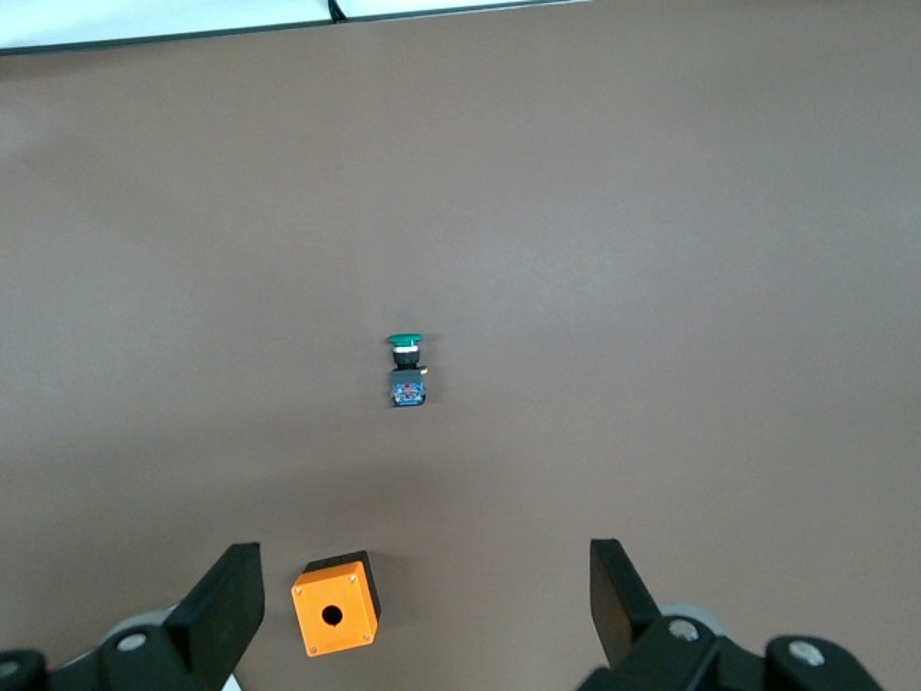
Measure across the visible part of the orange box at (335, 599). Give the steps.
True size: about 9.6 cm
Opposite edges: (326, 559), (346, 648)
Size in pixels = sqrt((346 - 326)^2 + (648 - 559)^2) = 91 px
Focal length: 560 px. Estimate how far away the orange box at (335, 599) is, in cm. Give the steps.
Distance = focal length * true size / size in pixels = 560 * 9.6 / 91 = 59.1 cm
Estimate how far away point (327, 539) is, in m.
0.645
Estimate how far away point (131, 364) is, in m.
0.637
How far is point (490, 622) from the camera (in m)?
0.649
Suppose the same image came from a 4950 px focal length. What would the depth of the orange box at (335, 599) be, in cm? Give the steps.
Distance = focal length * true size / size in pixels = 4950 * 9.6 / 91 = 522.2 cm
